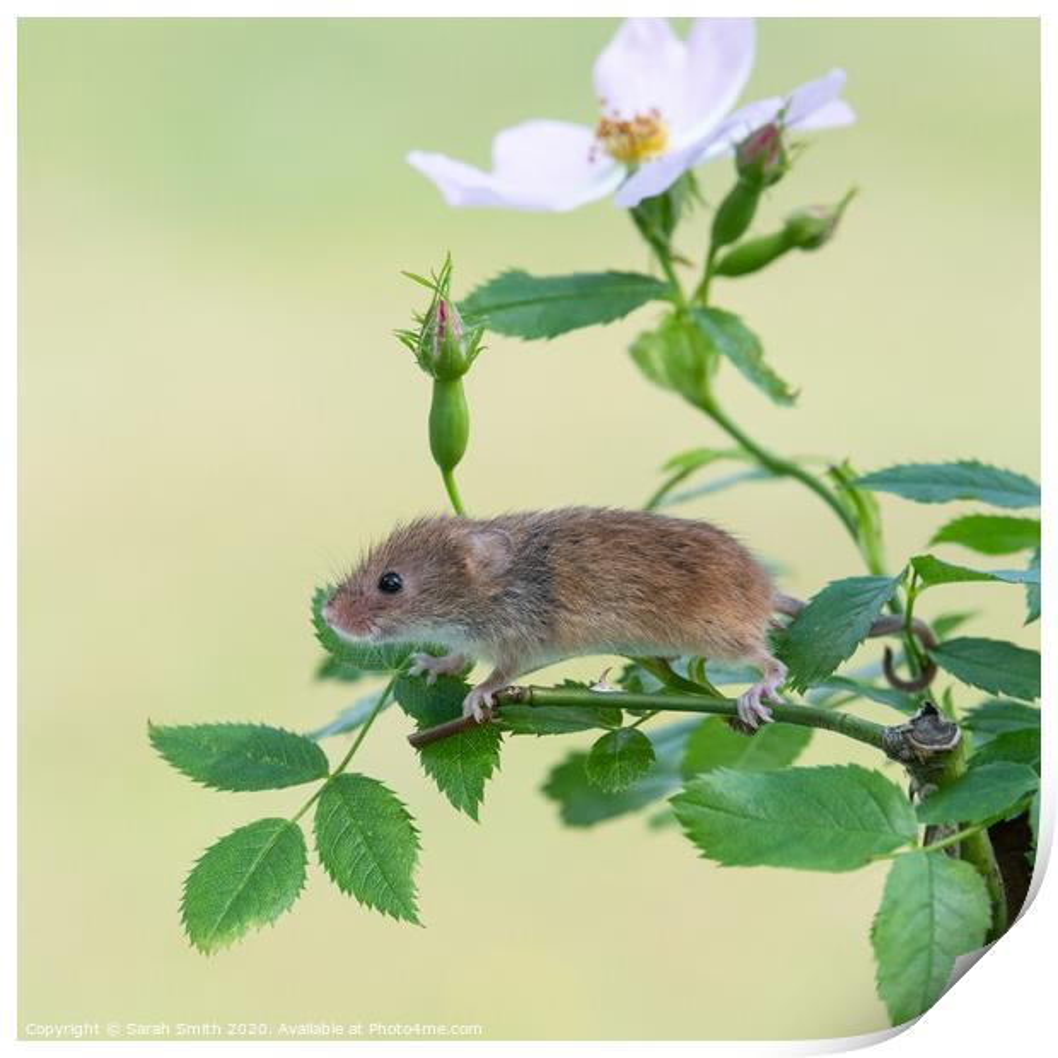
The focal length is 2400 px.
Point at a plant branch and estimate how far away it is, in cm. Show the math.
Position in the image: (664, 705)
Endpoints: (408, 736), (889, 729)
Size in the image = √((889 - 408)² + (736 - 729)²) = 481 px
True size ≈ 5.3 cm
Distance = focal length × true size / size in the image = 2400 × 5.3 / 481 = 26.4 cm
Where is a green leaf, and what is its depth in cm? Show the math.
Position in the image: (796, 816)
Endpoints: (676, 814), (915, 819)
Size in the image = √((915 - 676)² + (819 - 814)²) = 239 px
True size ≈ 2.6 cm
Distance = focal length × true size / size in the image = 2400 × 2.6 / 239 = 26.1 cm
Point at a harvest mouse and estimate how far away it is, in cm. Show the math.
Position in the image: (569, 594)
Endpoints: (338, 589), (901, 625)
Size in the image = √((901 - 338)² + (625 - 589)²) = 564 px
True size ≈ 6.8 cm
Distance = focal length × true size / size in the image = 2400 × 6.8 / 564 = 28.9 cm
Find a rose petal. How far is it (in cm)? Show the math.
Position in the image: (528, 169)
Endpoints: (410, 164), (622, 168)
Size in the image = √((622 - 410)² + (168 - 164)²) = 212 px
True size ≈ 3.0 cm
Distance = focal length × true size / size in the image = 2400 × 3.0 / 212 = 34.0 cm
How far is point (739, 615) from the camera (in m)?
0.28
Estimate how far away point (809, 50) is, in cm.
35.3
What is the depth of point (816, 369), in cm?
44.7
